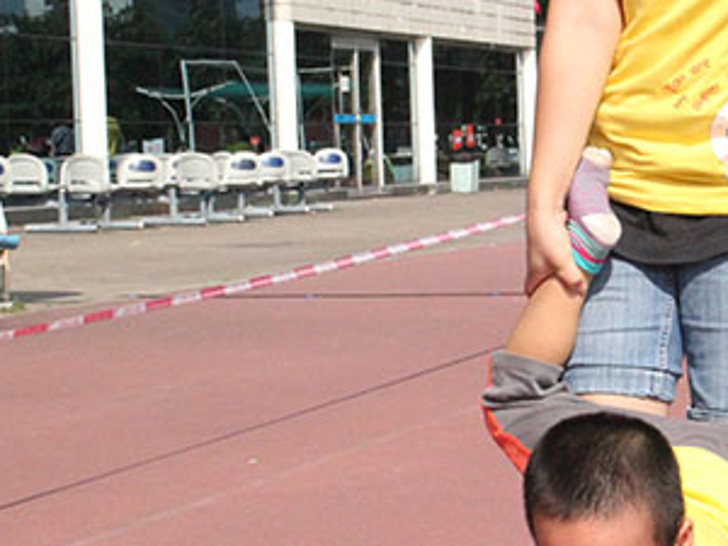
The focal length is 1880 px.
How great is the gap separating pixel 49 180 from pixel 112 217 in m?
1.69

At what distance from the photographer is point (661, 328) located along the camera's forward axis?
346 centimetres

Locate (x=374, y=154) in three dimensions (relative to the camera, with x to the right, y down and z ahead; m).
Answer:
(0.21, -2.16, 34.44)

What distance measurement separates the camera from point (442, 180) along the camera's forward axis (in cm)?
3740

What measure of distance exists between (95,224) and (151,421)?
16.5 metres

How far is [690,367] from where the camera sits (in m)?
3.50

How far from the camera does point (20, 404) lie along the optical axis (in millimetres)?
8893

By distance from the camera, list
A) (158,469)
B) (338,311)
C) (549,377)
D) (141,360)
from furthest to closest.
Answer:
1. (338,311)
2. (141,360)
3. (158,469)
4. (549,377)

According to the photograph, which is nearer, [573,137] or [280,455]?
[573,137]

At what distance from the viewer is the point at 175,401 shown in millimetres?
8733

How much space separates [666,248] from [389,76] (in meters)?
32.2

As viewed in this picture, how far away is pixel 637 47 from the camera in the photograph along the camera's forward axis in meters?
3.46

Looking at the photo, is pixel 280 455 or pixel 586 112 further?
pixel 280 455

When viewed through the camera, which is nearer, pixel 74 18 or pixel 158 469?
pixel 158 469

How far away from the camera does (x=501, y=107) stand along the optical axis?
39.7 meters

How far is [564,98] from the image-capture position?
3.44 m

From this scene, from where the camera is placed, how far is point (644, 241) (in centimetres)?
343

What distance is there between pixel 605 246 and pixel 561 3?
47 centimetres

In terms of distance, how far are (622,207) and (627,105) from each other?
0.19 meters

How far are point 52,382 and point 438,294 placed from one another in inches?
179

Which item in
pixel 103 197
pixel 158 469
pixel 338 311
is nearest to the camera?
pixel 158 469

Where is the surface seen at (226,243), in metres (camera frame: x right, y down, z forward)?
(-1.49, -0.32, 21.12)

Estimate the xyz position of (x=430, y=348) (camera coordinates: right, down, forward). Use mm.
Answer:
(367, 412, 10374)
